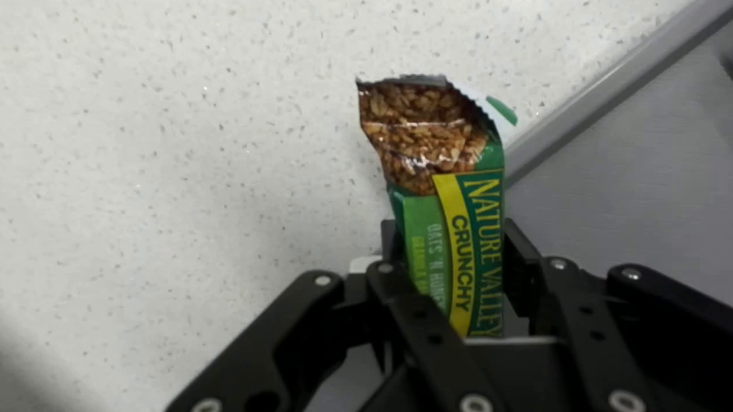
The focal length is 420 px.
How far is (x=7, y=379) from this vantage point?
11.23 inches

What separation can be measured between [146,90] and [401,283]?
7.20 inches

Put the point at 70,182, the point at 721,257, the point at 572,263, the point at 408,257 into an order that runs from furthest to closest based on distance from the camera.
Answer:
the point at 70,182 → the point at 721,257 → the point at 408,257 → the point at 572,263

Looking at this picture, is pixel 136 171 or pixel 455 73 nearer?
pixel 455 73

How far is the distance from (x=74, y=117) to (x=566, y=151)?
0.852 ft

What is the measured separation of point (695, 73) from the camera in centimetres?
19.1

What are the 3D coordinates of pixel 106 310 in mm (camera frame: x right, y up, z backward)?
(-161, -65, -264)

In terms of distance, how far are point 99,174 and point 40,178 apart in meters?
0.036

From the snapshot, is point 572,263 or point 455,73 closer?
point 572,263

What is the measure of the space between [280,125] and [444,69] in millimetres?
88

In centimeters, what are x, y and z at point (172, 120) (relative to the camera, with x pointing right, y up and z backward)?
(-10.4, 4.6, -22.6)

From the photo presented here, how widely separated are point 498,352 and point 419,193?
62 mm

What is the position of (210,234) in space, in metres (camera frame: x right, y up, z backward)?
(-0.089, -0.016, -0.242)

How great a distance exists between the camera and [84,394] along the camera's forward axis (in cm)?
28.3

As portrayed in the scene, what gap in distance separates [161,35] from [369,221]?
0.469 ft

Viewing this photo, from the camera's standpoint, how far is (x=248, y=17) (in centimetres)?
20.8

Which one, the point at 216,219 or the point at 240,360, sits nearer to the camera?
the point at 240,360

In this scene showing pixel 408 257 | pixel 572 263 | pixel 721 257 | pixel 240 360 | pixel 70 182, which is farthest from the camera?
pixel 70 182

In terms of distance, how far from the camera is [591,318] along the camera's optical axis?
0.093 meters

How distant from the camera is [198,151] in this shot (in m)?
0.229

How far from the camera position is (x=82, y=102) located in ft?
0.749

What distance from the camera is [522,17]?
7.67 inches

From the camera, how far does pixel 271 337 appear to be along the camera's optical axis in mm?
96
